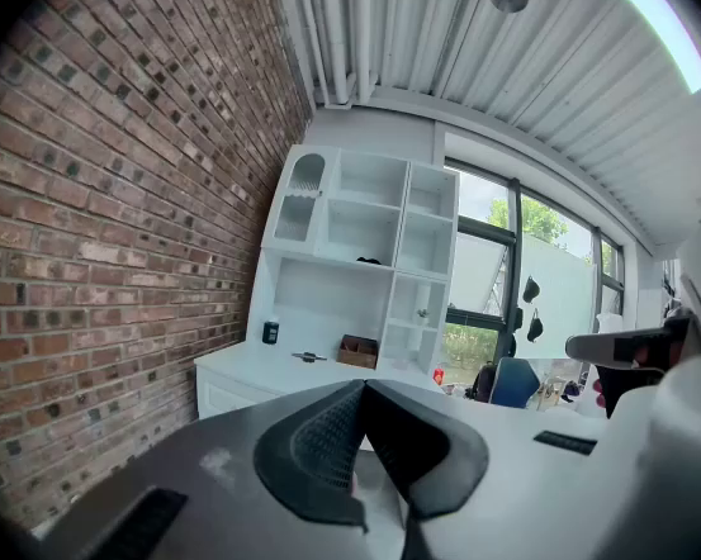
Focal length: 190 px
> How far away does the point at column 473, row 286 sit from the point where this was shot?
The point at column 473, row 286 lies at roughly 60.8 inches from the camera.
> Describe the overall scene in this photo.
This is a wide-angle indoor view with a dark two-jawed gripper in the foreground. A brick wall runs along the left, and a white shelving cabinet with a few items on its counter stands in the middle. Large dark-framed windows with greenery outside are on the right, under a white corrugated ceiling.
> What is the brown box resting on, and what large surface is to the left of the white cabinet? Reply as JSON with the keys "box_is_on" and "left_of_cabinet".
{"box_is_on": "the white cabinet's countertop", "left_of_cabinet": "a brick wall"}
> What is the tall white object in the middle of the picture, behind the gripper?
It is a white cabinet with open shelves and a countertop.
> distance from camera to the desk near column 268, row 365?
In camera coordinates, the desk near column 268, row 365 has a depth of 27.7 inches.
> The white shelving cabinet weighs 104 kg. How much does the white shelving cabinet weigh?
The white shelving cabinet weighs 104 kg.
